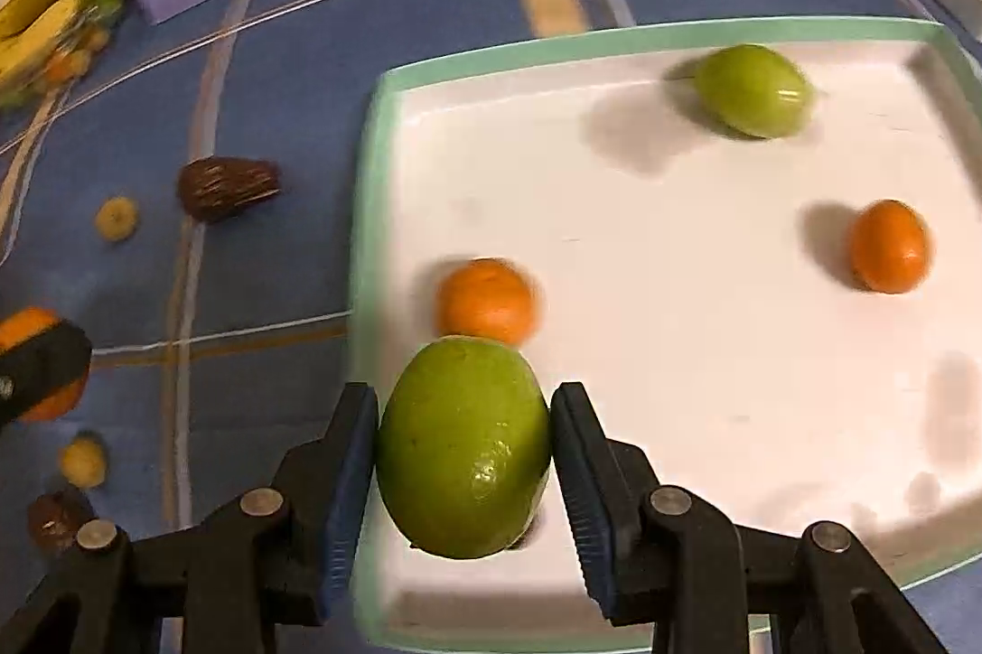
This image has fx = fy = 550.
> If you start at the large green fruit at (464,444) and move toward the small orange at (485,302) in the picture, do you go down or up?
up
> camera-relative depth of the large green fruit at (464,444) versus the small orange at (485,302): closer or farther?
closer
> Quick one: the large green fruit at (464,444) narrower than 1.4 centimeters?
No
